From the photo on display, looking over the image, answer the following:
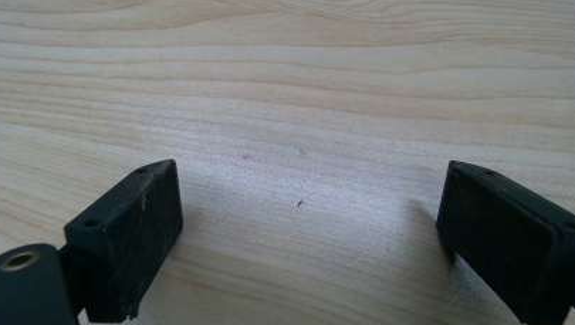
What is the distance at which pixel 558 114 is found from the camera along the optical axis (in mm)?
120

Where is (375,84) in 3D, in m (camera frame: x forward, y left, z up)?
(0.126, -0.036, 0.032)

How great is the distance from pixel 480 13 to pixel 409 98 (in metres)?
0.067

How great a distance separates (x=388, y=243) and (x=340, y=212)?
0.058 ft

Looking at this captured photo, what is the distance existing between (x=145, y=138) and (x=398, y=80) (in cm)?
10.2

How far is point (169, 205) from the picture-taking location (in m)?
0.081

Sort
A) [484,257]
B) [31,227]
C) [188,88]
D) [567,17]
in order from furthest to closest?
[567,17] > [188,88] > [31,227] > [484,257]

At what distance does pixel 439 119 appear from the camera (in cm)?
11.8

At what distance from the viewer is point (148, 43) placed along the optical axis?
0.136 metres

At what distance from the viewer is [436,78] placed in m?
0.128

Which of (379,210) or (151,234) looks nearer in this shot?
(151,234)

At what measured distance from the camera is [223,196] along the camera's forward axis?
10.3cm

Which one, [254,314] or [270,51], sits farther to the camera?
[270,51]

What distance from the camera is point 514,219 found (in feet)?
0.207

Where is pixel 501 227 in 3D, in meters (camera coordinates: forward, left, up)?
(0.066, -0.046, -0.014)

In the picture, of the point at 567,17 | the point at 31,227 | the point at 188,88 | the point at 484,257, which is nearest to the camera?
the point at 484,257

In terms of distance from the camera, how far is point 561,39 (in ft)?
0.458

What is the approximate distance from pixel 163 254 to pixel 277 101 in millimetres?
70

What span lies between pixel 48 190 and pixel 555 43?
21.3 cm

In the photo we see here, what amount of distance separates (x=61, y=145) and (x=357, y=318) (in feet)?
0.384

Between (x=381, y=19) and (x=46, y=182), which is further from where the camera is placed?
(x=381, y=19)

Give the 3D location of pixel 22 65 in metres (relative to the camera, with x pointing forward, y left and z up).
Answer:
(0.129, 0.113, 0.041)

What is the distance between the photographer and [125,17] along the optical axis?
0.471 feet
